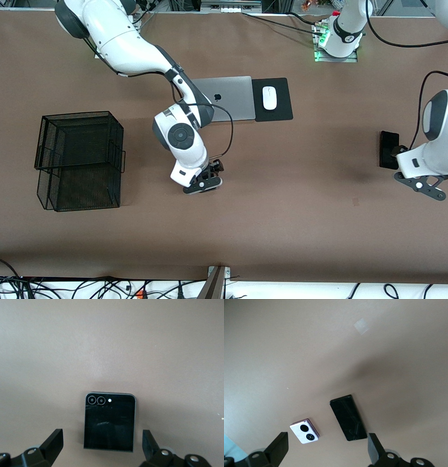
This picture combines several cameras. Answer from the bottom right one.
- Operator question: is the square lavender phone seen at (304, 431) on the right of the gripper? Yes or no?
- no
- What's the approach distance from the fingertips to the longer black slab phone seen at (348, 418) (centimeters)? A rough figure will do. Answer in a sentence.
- The gripper's remaining advance to be level with the longer black slab phone seen at (348, 418) is 24 centimeters.
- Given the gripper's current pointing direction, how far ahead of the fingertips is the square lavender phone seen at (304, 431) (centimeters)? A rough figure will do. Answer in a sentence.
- Looking down the gripper's axis, the fingertips are behind the square lavender phone seen at (304, 431) by 29 centimeters.
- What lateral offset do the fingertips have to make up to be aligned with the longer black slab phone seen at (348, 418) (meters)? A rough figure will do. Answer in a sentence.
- Taken left-right from the claw, the longer black slab phone seen at (348, 418) is located 0.04 meters right.
